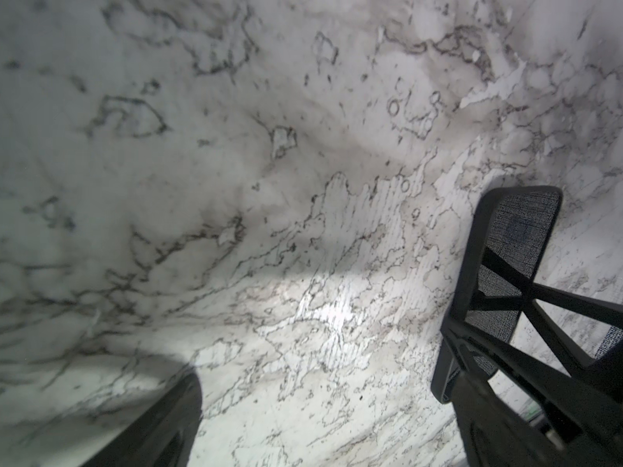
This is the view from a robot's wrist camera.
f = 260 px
<question>Checking: how far is the surface at (x=498, y=357) from my camera right now?
Options: 6cm | 60cm | 13cm | 28cm</question>
<answer>13cm</answer>
<question>How much distance separates the camera from the surface at (x=530, y=41)?
Options: 12cm | 6cm</question>
<answer>12cm</answer>
<question>closest to cam between the surface at (x=187, y=388) and the surface at (x=328, y=325)?
Options: the surface at (x=187, y=388) | the surface at (x=328, y=325)</question>
<answer>the surface at (x=187, y=388)</answer>
<question>So how far is the surface at (x=498, y=357) from the surface at (x=328, y=325)?
Options: 6cm | 10cm</question>
<answer>10cm</answer>
<question>The surface at (x=422, y=21): more than 6cm from the lens or not?
Options: Yes | No</question>
<answer>Yes</answer>
<question>How far is the surface at (x=62, y=406) from where the picture was taken?
Options: 4cm | 8cm</question>
<answer>8cm</answer>
<question>How far does the surface at (x=138, y=431) lie from the point of view of this shot?
Options: 36cm | 7cm | 16cm</question>
<answer>7cm</answer>
<question>The surface at (x=138, y=431) and the surface at (x=187, y=388): distance, in cm? Round it.</question>
<answer>2cm</answer>
